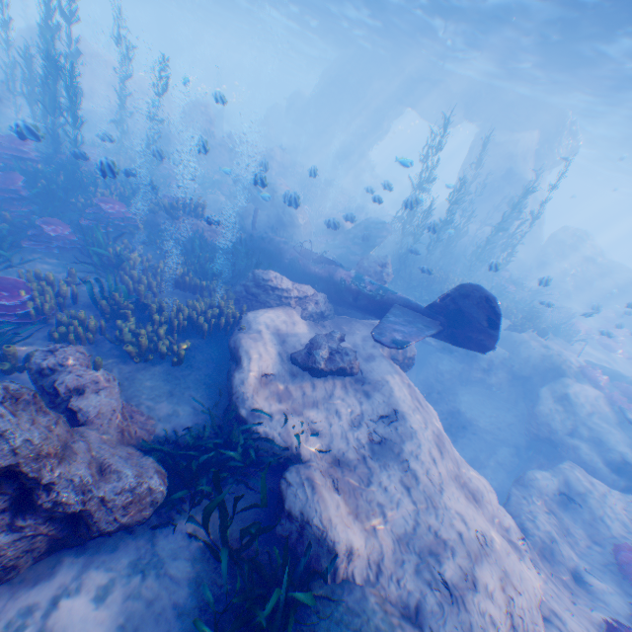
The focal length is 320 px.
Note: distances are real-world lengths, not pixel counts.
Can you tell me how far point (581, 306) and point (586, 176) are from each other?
40752 millimetres

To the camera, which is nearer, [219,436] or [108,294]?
[219,436]

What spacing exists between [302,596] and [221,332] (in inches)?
255

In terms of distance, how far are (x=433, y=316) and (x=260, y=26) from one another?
42.7 metres

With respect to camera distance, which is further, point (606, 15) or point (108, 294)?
point (606, 15)

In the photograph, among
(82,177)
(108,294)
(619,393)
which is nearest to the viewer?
(108,294)

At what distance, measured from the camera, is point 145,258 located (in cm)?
1038

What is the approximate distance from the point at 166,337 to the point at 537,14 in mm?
20219

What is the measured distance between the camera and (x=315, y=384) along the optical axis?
7.76 meters

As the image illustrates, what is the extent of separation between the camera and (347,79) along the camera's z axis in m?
32.0

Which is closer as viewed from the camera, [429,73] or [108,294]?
[108,294]

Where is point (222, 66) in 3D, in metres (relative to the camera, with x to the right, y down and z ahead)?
(-16.93, -45.25, 57.34)

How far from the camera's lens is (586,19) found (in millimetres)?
12984

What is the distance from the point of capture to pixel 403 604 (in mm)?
4441

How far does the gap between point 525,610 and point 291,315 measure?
7.73m

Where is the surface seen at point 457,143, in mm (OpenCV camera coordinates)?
(33016, -40149, 73625)

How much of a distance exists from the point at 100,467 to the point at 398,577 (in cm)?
451

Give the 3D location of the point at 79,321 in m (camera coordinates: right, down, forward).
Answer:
(-5.27, 0.12, 7.05)

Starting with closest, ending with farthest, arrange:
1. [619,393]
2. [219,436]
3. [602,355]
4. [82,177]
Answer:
[219,436], [82,177], [619,393], [602,355]

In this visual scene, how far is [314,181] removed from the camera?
27.6 metres

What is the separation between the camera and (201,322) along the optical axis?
27.4ft

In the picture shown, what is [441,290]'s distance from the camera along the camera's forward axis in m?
16.5

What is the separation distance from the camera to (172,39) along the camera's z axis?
5344cm
